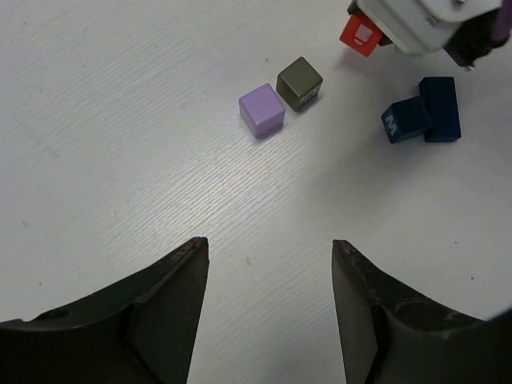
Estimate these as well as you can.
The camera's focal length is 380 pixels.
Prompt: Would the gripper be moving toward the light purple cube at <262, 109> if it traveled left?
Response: Yes.

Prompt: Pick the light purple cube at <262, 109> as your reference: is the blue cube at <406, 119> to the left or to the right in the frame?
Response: Right.

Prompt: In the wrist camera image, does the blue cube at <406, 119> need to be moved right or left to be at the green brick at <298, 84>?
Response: Left.

